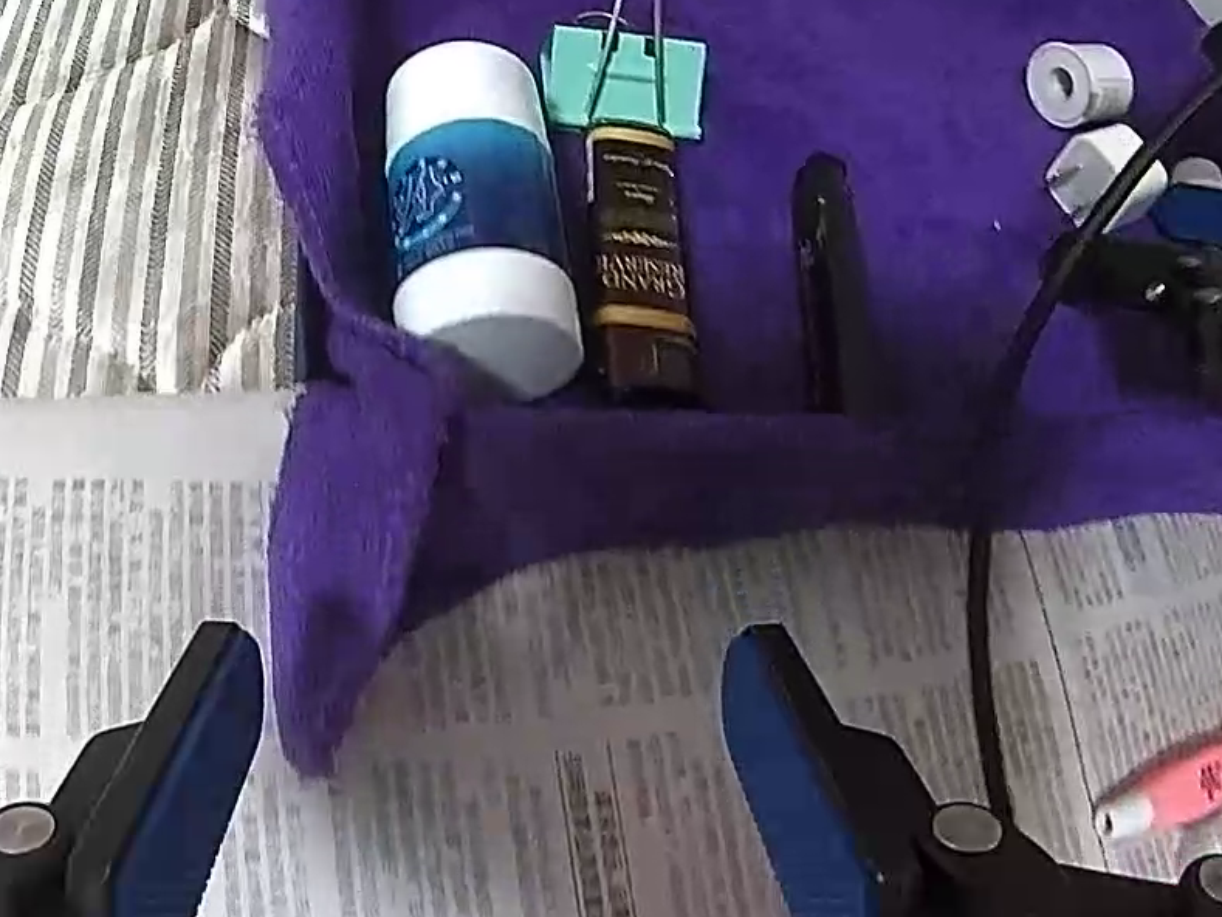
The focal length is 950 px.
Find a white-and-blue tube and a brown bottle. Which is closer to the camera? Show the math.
White-and-blue tube: at (479, 216), depth: about 17.7 cm
Brown bottle: at (641, 262), depth: about 20.8 cm
Compare the depths: 17.7 < 20.8
Closer to the camera: white-and-blue tube
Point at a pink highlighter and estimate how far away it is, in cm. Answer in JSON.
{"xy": [1207, 765], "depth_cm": 16.7}
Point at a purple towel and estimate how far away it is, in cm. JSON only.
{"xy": [820, 22], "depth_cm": 28.3}
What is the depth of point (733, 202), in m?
0.234
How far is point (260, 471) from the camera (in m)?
0.186
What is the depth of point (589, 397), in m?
0.198
